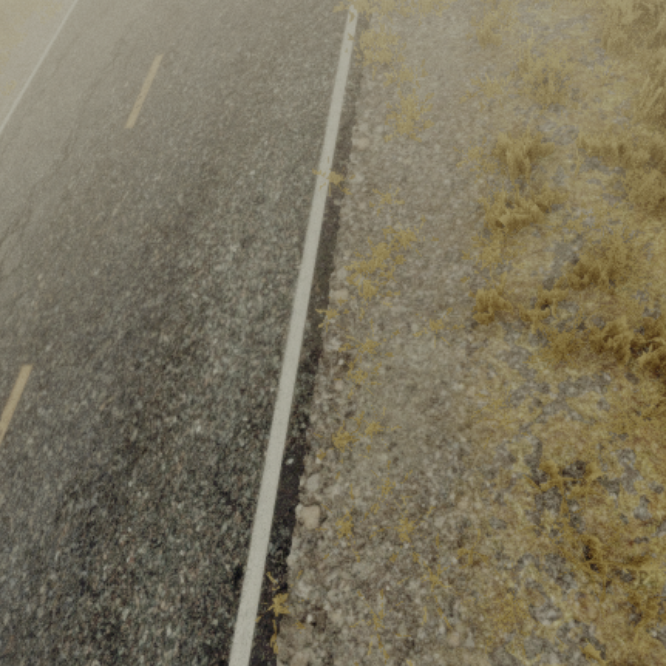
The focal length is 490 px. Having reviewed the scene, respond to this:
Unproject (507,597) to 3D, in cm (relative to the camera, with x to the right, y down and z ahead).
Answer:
(138, 206, 378)

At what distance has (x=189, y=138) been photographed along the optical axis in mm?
7643

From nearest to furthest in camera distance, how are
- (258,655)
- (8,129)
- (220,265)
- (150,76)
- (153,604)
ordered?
(258,655) → (153,604) → (220,265) → (150,76) → (8,129)

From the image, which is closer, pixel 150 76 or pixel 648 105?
pixel 648 105

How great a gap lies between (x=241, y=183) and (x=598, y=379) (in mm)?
5063

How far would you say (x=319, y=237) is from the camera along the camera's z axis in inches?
235

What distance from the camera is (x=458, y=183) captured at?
18.6 feet

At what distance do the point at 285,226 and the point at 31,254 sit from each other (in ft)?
13.6

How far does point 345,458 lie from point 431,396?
3.35 ft

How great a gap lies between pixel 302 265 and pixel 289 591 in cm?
335

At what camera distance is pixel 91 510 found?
543 centimetres

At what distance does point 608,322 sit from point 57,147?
9.12 meters

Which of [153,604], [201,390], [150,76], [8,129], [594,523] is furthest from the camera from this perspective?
[8,129]

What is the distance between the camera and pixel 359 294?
5436 mm

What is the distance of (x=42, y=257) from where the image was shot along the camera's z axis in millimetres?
7704

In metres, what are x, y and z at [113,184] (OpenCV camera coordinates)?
(-3.22, -2.24, 7.83)

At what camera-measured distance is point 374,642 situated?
405cm

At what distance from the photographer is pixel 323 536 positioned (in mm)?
4579

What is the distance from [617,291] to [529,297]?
0.81 metres

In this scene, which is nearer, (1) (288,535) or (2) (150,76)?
(1) (288,535)

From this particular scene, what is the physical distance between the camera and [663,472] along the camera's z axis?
368 centimetres

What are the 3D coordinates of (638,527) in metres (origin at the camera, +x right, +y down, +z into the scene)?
(2.37, 1.50, 3.59)

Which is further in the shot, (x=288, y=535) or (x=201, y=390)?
(x=201, y=390)
